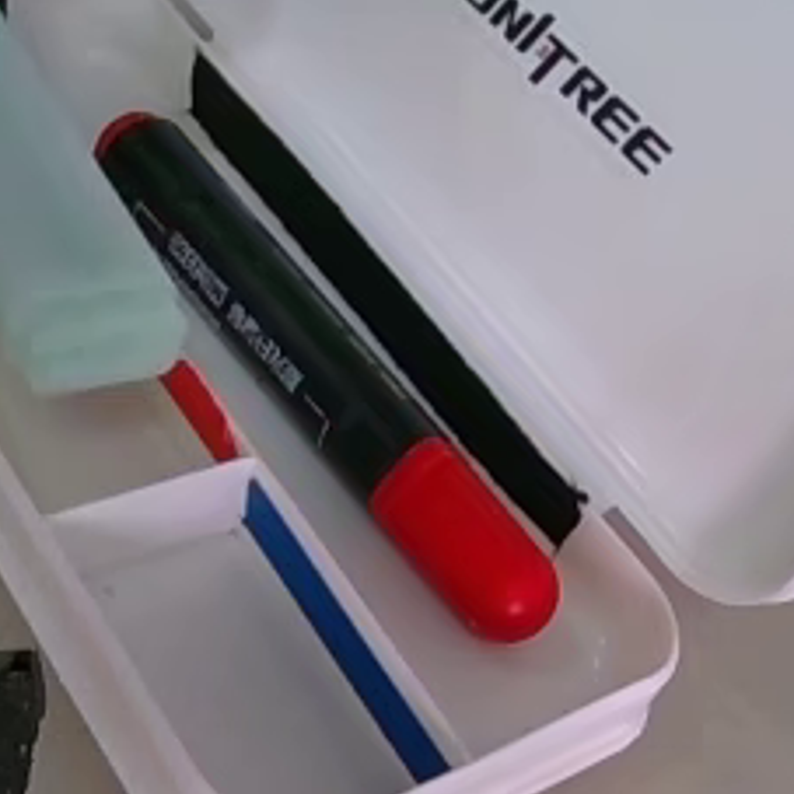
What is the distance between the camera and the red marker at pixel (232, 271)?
Its depth is about 247mm.

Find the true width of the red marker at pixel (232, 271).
Close to 16mm.

